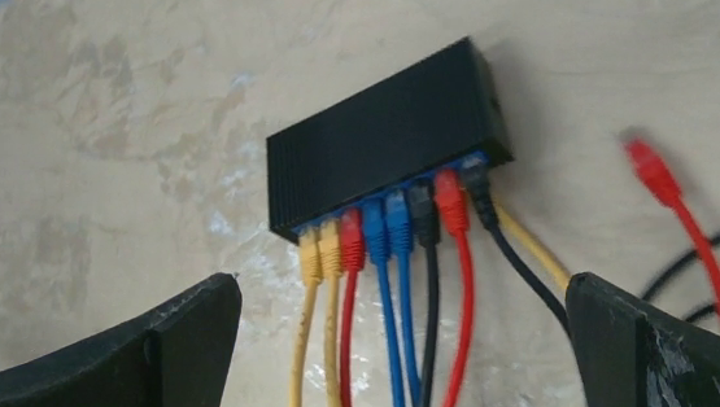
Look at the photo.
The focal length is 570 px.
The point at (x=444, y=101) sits 28.6 centimeters from the camera.
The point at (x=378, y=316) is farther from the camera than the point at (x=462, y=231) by 6.3 centimeters.
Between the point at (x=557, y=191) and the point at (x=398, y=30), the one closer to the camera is the point at (x=557, y=191).
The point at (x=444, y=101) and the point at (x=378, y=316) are 13.3 centimeters apart.
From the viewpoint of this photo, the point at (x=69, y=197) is 49.1 centimeters away.
